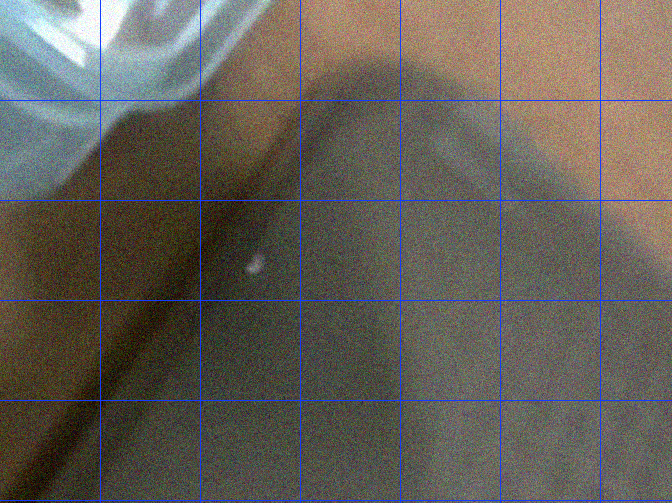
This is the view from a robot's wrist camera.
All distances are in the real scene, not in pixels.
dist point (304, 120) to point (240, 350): 3 inches.
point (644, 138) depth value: 16 inches.
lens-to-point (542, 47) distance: 15 inches.
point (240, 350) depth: 11 inches.
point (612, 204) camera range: 15 inches.
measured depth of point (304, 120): 12 inches.
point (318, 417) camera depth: 11 inches.
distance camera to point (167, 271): 11 inches.
